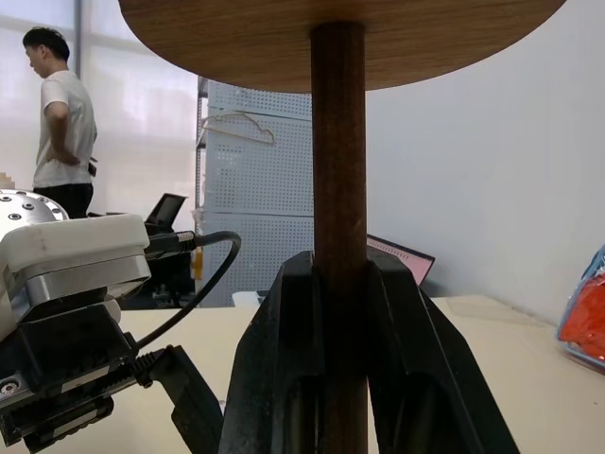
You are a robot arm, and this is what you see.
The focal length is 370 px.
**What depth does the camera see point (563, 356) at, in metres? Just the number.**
0.566

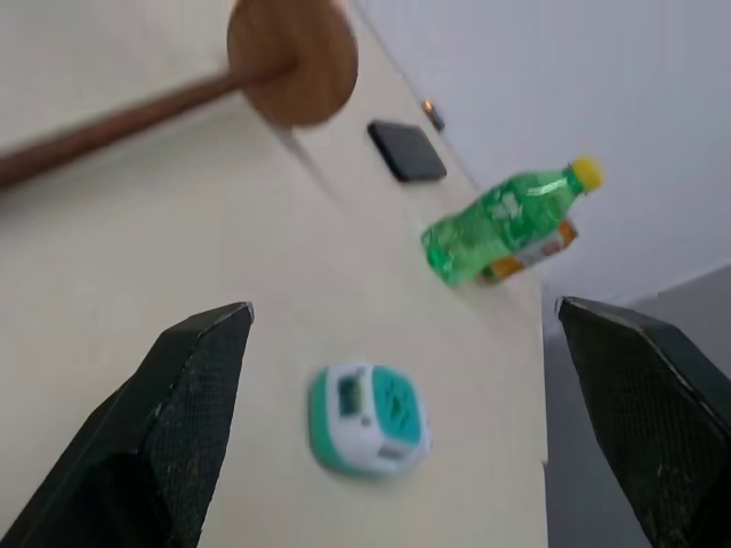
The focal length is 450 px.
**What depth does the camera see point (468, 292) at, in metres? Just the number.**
0.472

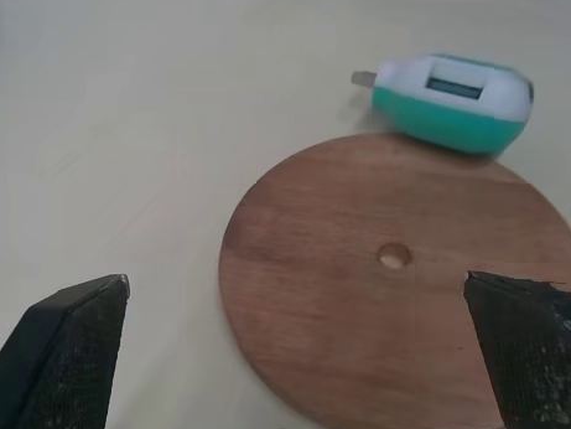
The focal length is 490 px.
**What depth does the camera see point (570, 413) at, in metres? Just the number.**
0.069

